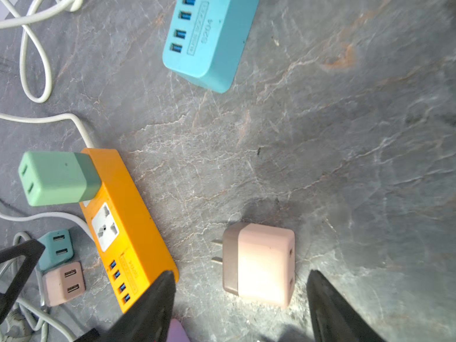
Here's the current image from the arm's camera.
Which piece, left or right, would the orange power strip at x=138, y=219 land in if the picture were sliced top to bottom at a point between the pink plug at x=260, y=264 and the orange power strip at x=138, y=219?
Answer:
Left
Is it wrong to say that the orange power strip at x=138, y=219 sits right of the pink plug at x=260, y=264 from the camera's point of view?
Answer:
Yes
If the orange power strip at x=138, y=219 were moved to exactly where the pink plug at x=260, y=264 is, would it look bigger in the photo?
Answer:
Yes
